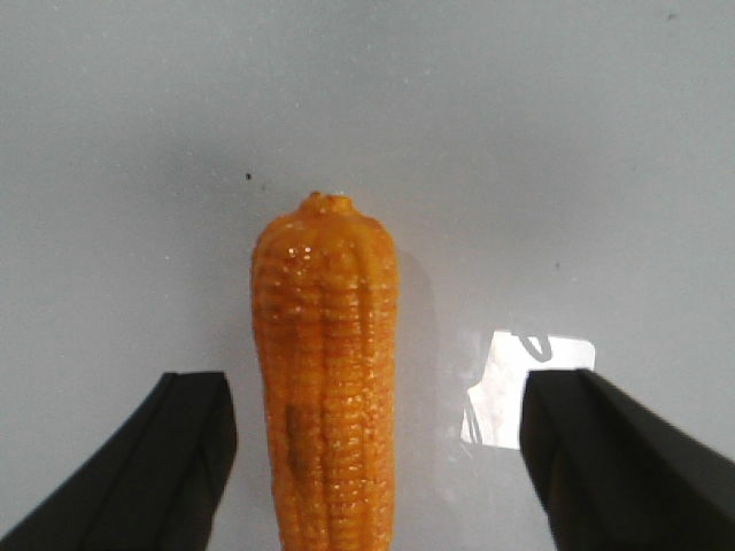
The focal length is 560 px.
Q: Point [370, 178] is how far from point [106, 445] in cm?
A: Approximately 12.2 cm
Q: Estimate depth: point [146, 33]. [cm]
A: Approximately 19.0 cm
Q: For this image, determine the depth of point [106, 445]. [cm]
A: Approximately 8.6 cm
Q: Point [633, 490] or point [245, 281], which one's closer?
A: Point [633, 490]
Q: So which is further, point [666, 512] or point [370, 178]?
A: Point [370, 178]
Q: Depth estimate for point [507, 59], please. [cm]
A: Approximately 17.7 cm
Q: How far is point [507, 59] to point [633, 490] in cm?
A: Approximately 13.6 cm
